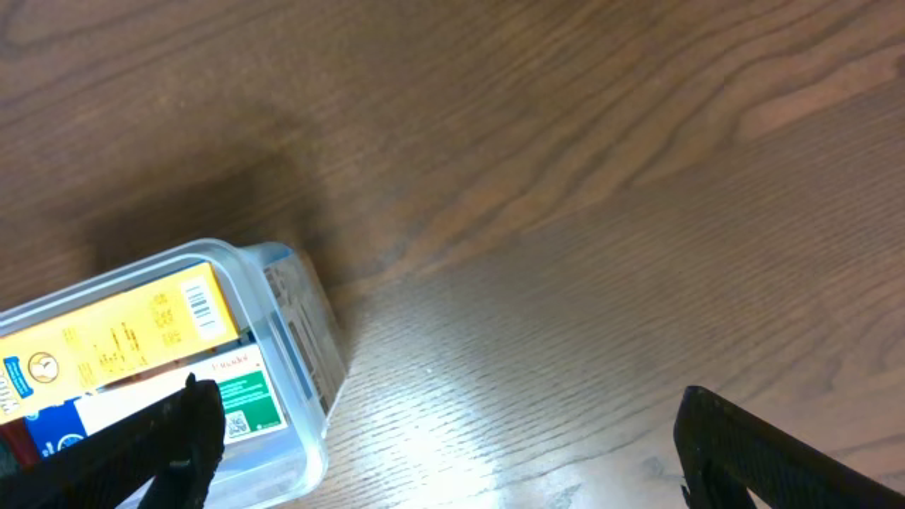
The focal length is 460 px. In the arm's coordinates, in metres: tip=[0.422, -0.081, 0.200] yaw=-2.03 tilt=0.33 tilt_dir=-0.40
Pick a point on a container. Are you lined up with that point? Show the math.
Container: pixel (272, 468)
Going straight down, the gripper lands at: (456, 274)
Error right in the picture: about -0.101 m
Error up in the picture: about -0.102 m
Picture right, in the arm's axes = (cos(yaw), sin(yaw)) = (cos(-2.03), sin(-2.03)) = (-0.443, -0.896)
Picture up, in the arm's axes = (-sin(yaw), cos(yaw)) = (0.896, -0.443)
Move = error right * picture right + error up * picture up = -0.101 * (-0.443, -0.896) + (-0.102) * (0.896, -0.443) = (-0.047, 0.136) m
Goal = tip + move = (0.422, -0.081) + (-0.047, 0.136) = (0.375, 0.055) m
Distance to move = sqrt((-0.047)^2 + 0.136^2) = 0.144 m
Lined up (within 0.02 m)? 0.144 >= 0.02, so no
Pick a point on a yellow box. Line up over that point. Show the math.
Yellow box: pixel (164, 320)
Going straight down, the gripper lands at: (456, 274)
Error right in the picture: about -0.140 m
Error up in the picture: about -0.011 m
Picture right, in the arm's axes = (cos(yaw), sin(yaw)) = (cos(-2.03), sin(-2.03)) = (-0.443, -0.896)
Picture up, in the arm's axes = (-sin(yaw), cos(yaw)) = (0.896, -0.443)
Move = error right * picture right + error up * picture up = -0.140 * (-0.443, -0.896) + (-0.011) * (0.896, -0.443) = (0.052, 0.130) m
Goal = tip + move = (0.422, -0.081) + (0.052, 0.130) = (0.474, 0.049) m
Distance to move = sqrt(0.052^2 + 0.130^2) = 0.140 m
Lined up before moving (within 0.02 m)? 0.140 >= 0.02, so no
